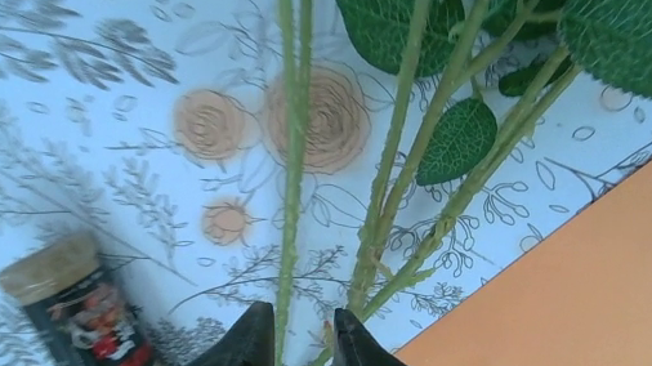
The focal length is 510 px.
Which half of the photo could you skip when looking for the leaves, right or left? left
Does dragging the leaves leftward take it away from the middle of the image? no
